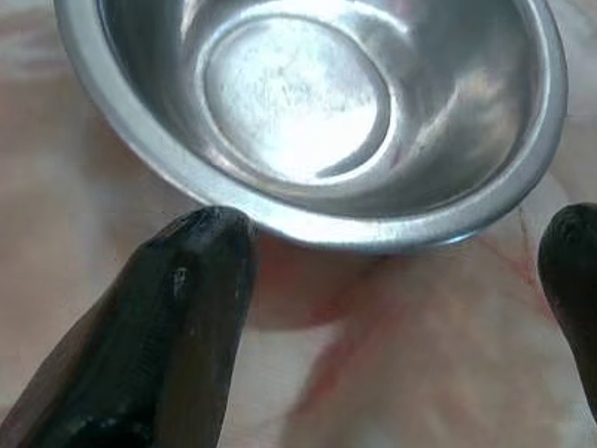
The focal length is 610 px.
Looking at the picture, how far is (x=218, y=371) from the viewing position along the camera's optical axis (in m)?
0.082

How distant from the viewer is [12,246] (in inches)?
5.56

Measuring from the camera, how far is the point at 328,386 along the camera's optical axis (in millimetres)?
148

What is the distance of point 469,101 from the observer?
161 millimetres

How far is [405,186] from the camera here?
163 millimetres

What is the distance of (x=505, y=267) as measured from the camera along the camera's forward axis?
17.5cm

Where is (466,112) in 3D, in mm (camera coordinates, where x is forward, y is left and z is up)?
(160, -46, 31)

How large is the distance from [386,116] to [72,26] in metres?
0.088

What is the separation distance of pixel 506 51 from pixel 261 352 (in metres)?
0.101

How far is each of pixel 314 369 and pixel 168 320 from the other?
0.281 ft

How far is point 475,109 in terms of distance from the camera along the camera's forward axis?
158 millimetres

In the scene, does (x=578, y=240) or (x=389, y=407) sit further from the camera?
(x=389, y=407)

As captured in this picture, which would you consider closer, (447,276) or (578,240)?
(578,240)

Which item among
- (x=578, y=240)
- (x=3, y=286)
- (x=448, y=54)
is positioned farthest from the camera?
(x=448, y=54)

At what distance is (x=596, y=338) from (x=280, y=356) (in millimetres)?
82

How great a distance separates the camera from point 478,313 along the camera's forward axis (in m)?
0.167

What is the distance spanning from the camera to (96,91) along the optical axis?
0.116 meters

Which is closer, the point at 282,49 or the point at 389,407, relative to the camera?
the point at 389,407

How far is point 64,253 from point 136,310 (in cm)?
8.1

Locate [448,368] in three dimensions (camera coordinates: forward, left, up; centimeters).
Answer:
(15.8, -4.0, -3.8)

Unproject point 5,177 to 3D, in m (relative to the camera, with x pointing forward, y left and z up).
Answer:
(0.146, 0.068, 0.011)

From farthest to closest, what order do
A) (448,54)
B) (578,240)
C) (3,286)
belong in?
1. (448,54)
2. (3,286)
3. (578,240)
